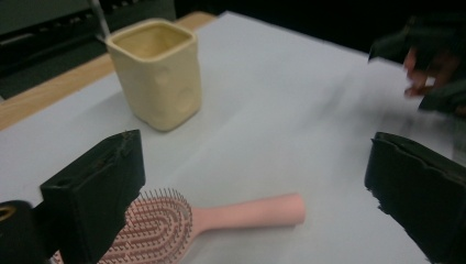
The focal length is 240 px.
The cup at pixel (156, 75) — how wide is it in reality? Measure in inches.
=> Around 3.9 inches, I'd say.
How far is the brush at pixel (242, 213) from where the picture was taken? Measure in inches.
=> Its depth is about 8.8 inches.
